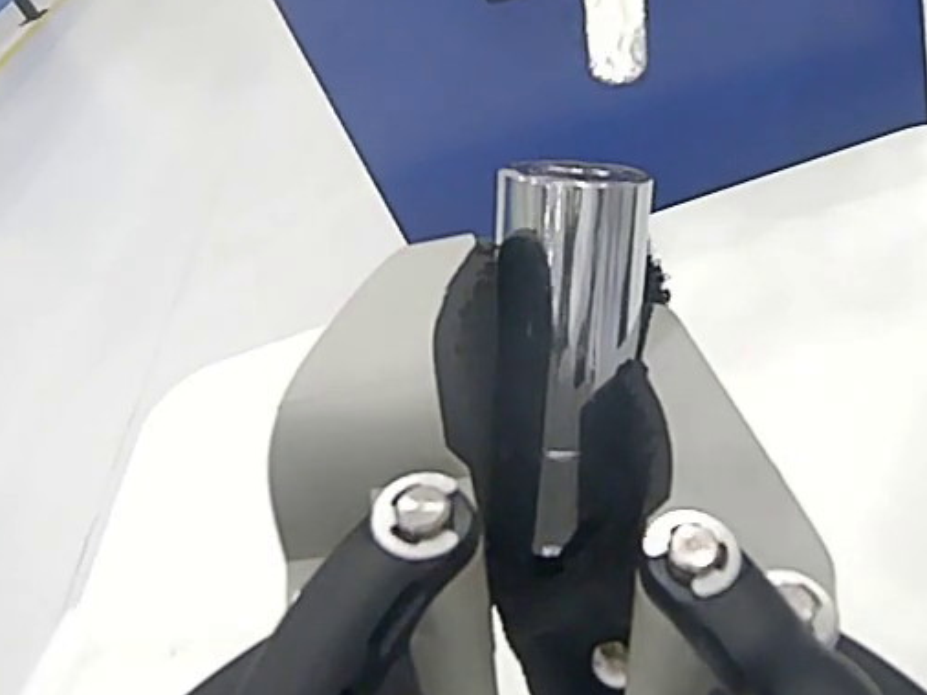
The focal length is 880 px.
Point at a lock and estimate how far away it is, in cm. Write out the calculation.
Location: (572, 264)
Edge pixels: (552, 555), (577, 161)
Span in pixels = sqrt((577 - 552)^2 + (555 - 161)^2) = 395 px
Real span: about 5.2 cm
Depth = focal length * real span / span in pixels = 880 * 5.2 / 395 = 11.6 cm
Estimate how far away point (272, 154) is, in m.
2.415
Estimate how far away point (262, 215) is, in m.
2.160
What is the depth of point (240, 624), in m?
0.401
